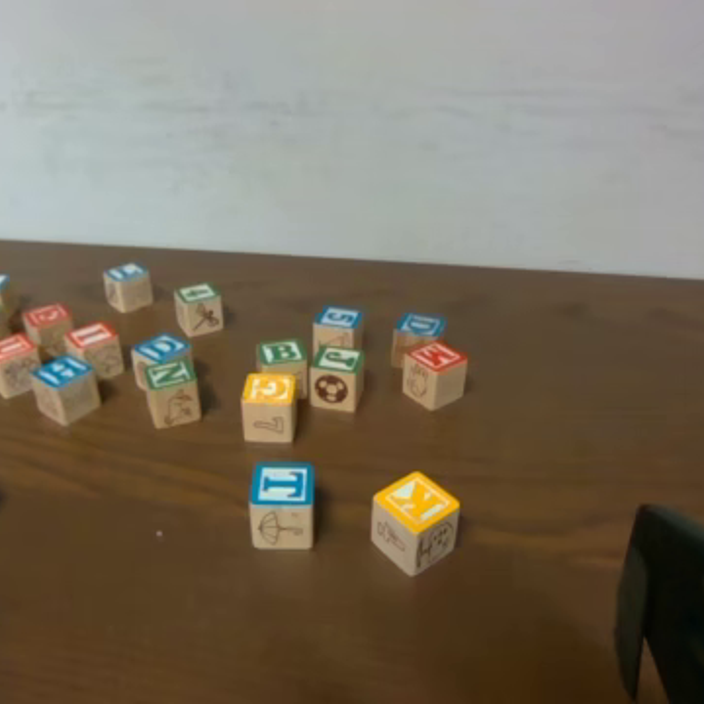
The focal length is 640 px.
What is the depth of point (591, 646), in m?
0.264
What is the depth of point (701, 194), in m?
0.522
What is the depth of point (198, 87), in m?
0.574
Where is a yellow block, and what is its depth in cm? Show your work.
Pixel: (415, 499)
Edges: (398, 481), (437, 520)
Size in the image = sqrt((437 - 398)^2 + (520 - 481)^2) = 55 px
True size: about 2.6 cm
Depth = focal length * true size / size in the image = 640 * 2.6 / 55 = 30.3 cm
